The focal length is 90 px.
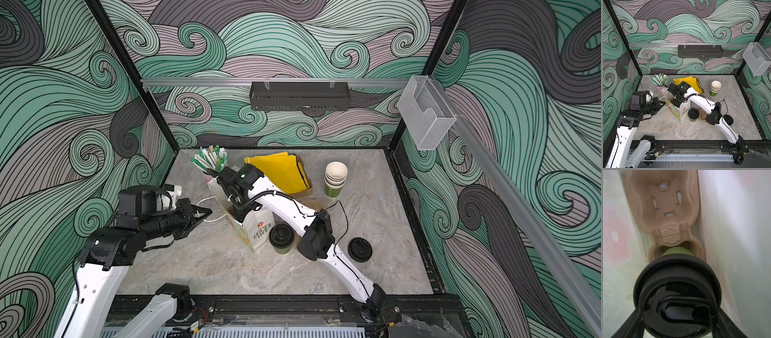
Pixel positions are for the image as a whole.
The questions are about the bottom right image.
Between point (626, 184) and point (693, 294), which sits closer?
point (693, 294)

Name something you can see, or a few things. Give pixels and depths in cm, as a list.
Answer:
- brown cardboard cup tray (667, 203): 15.7 cm
- round black plastic lid (677, 292): 7.3 cm

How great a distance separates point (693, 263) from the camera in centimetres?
8.3

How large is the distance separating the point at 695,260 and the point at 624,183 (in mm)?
131

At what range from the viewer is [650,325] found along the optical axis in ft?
0.249

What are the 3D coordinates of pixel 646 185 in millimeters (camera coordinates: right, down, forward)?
(-59, -92, 130)

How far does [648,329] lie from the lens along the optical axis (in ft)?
0.253

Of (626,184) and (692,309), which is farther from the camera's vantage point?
(626,184)

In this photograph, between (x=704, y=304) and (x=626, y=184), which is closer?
(x=704, y=304)

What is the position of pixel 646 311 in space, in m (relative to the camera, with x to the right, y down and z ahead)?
(-0.033, 0.043, 0.073)

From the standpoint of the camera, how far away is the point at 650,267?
0.260ft

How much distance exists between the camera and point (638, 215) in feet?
0.407

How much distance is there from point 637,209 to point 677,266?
3.92 inches

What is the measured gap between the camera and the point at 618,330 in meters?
0.057

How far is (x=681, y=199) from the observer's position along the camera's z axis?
153mm

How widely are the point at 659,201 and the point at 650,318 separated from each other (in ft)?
0.529

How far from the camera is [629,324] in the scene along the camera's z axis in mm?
62

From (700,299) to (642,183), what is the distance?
0.151 m
